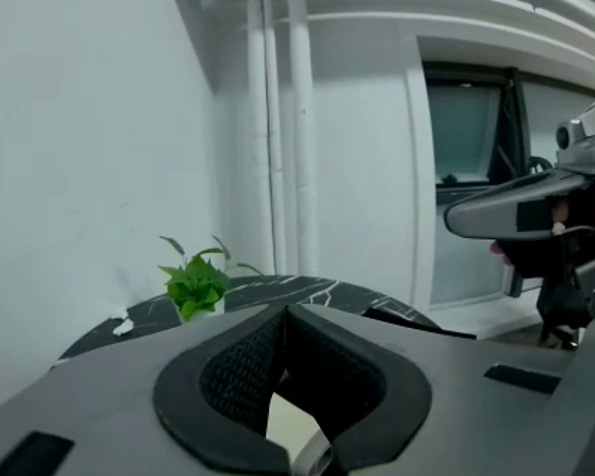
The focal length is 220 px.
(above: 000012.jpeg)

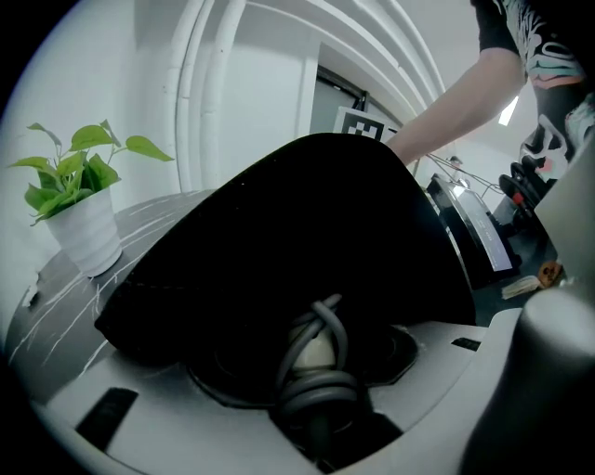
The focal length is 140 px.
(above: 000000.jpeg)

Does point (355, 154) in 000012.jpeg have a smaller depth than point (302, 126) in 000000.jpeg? no
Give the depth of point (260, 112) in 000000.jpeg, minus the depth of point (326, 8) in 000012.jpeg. -6.7 inches
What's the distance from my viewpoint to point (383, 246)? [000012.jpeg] about 44.9 inches
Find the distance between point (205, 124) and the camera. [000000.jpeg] about 16.7 inches
